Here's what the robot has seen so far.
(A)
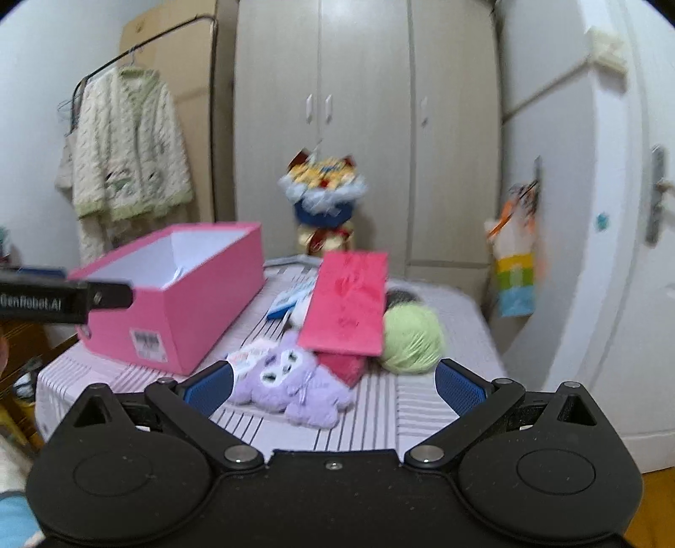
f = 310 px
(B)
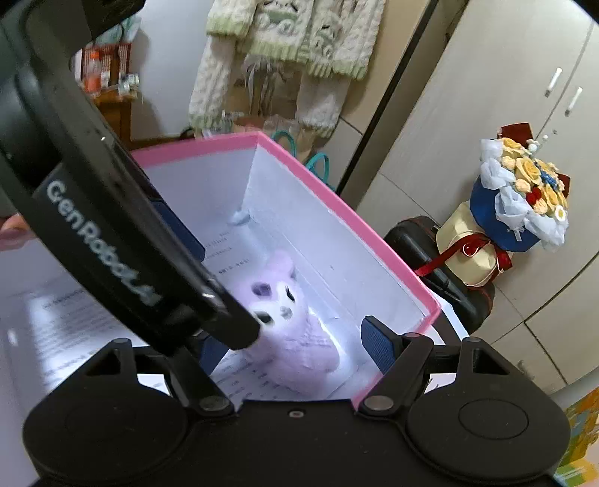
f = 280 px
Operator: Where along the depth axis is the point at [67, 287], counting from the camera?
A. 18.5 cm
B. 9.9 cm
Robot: A
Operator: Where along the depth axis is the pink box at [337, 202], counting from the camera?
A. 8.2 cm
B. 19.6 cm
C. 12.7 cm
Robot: B
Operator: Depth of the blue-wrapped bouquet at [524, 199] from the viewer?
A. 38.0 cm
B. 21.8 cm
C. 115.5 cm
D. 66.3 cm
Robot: A
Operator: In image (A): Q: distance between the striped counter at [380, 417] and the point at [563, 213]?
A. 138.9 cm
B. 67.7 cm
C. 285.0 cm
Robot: B
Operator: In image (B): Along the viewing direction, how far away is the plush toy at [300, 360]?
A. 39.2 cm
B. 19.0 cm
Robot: B
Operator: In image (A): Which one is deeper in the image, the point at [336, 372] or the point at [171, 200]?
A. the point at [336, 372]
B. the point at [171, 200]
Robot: B
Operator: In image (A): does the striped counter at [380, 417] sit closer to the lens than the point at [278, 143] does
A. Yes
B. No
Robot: A
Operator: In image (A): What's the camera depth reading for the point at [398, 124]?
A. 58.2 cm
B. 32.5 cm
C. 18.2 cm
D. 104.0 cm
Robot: D
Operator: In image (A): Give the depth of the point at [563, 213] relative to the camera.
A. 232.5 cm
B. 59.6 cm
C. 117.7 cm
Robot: B
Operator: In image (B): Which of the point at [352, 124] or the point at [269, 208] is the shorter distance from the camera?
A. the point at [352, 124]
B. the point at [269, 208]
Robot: B
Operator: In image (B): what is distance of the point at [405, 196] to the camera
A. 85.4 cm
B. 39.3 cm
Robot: A
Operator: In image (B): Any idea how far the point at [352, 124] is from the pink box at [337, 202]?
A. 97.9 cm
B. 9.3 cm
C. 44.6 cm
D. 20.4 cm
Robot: A
